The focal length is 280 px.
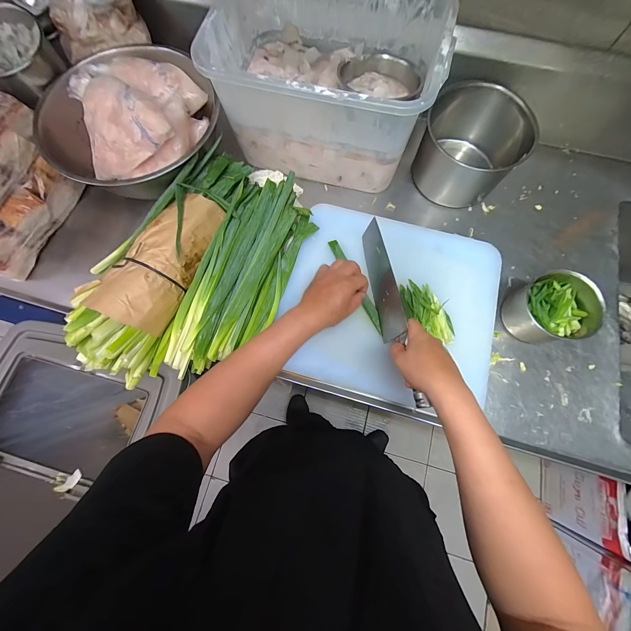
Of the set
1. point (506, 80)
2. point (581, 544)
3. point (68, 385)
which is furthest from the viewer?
point (581, 544)

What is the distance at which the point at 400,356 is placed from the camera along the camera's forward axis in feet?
1.254

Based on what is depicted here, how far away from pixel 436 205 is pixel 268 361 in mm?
525

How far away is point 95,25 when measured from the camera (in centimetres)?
54.6

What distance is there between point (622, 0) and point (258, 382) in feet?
2.720

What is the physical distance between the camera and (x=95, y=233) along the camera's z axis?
0.654 metres

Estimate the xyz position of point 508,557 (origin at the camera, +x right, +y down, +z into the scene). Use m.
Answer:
(0.192, 0.241, 0.275)

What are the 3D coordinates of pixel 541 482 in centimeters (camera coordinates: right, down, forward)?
(94.3, 69.8, 115.6)

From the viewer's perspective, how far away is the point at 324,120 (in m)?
0.472

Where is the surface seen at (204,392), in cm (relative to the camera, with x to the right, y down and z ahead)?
(-13.6, 9.4, 33.8)

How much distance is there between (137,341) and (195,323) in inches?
3.56

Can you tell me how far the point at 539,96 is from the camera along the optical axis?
57.6 centimetres

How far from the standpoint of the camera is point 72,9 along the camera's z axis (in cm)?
53.9

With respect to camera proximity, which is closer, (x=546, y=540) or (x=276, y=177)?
(x=546, y=540)

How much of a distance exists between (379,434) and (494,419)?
2.607ft

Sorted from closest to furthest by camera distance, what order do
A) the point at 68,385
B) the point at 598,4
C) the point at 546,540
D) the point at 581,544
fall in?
1. the point at 546,540
2. the point at 598,4
3. the point at 68,385
4. the point at 581,544

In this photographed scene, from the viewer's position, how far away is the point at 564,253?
0.573 metres

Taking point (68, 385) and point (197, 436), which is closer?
point (197, 436)

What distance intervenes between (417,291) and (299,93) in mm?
373

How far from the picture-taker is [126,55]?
0.520 metres

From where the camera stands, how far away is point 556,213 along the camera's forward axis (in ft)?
1.979

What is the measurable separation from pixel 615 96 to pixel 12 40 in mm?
1167

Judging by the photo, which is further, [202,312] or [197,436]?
[202,312]
